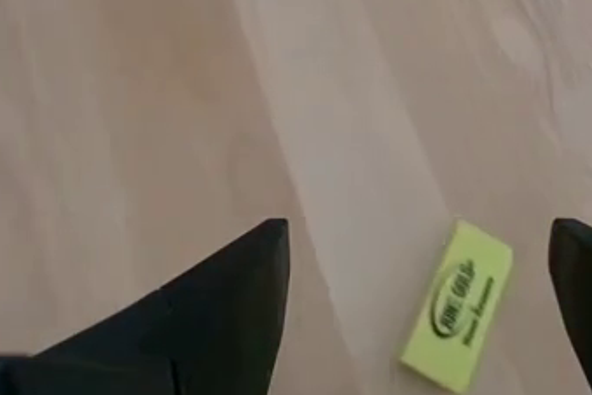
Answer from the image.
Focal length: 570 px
Query: In this image, is the yellow eraser @ (440, 355) narrower than 10 mm? (Y/N)
Result: N.
Query: Length of the yellow eraser @ (440, 355)? No need to be exact.
Result: About 47 mm.
Query: Camera-to-yellow eraser @ (440, 355) range? No need to be exact.
Result: Approximately 158 mm.
